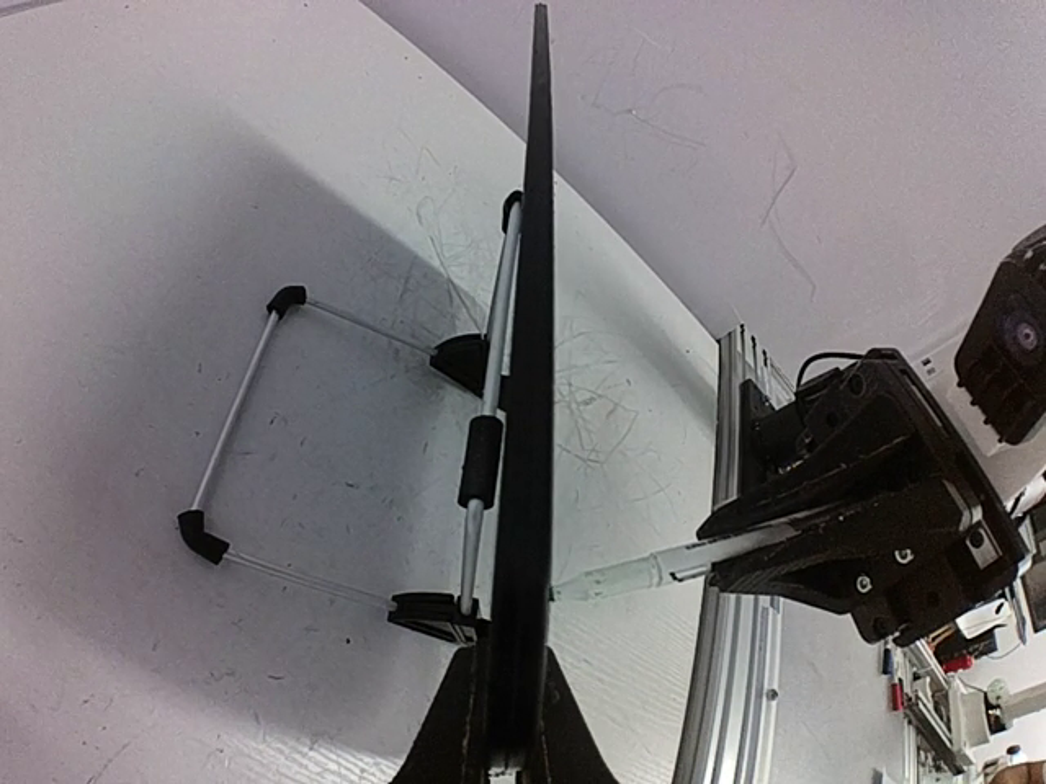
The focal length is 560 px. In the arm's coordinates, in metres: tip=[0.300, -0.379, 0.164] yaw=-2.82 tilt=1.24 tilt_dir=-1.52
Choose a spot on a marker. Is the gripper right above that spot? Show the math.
Marker: pixel (677, 564)
Spot straight below the gripper: (274, 704)
Error right in the picture ≈ 0.055 m
Error up in the picture ≈ 0.032 m
Picture right, in the arm's axes = (cos(yaw), sin(yaw)) = (cos(-2.82), sin(-2.82)) = (-0.949, -0.316)
Picture up, in the arm's axes = (-sin(yaw), cos(yaw)) = (0.316, -0.949)
Move = error right × picture right + error up × picture up = 0.055 × (-0.949, -0.316) + 0.032 × (0.316, -0.949) = (-0.042, -0.048) m
New position = tip + move = (0.300, -0.379) + (-0.042, -0.048) = (0.258, -0.427) m
Length of the move = √((-0.042)² + (-0.048)²) = 0.064 m
Lined up (within 0.02 m)? 0.064 ≥ 0.02, so no
